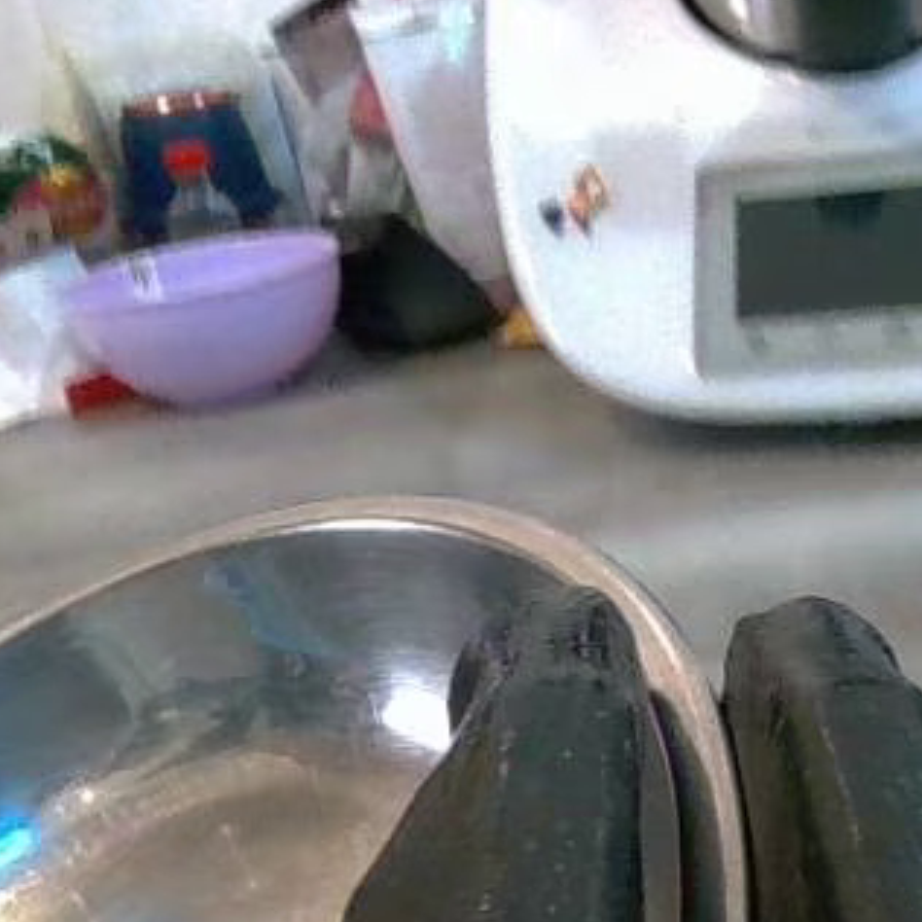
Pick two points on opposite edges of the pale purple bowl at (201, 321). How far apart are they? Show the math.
True size ≈ 12.2 cm
Opposite edges: (77, 338), (334, 304)
Apparent size = √((334 - 77)² + (338 - 304)²) = 259 px
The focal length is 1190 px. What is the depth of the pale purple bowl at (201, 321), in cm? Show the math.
Distance = focal length × true size / apparent size = 1190 × 12.2 / 259 = 56.1 cm
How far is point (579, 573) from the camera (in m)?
0.14
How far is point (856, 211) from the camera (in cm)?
42.1
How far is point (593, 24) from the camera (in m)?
0.46
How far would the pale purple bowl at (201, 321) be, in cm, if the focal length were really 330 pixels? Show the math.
Distance = focal length × true size / apparent size = 330 × 12.2 / 259 = 15.5 cm
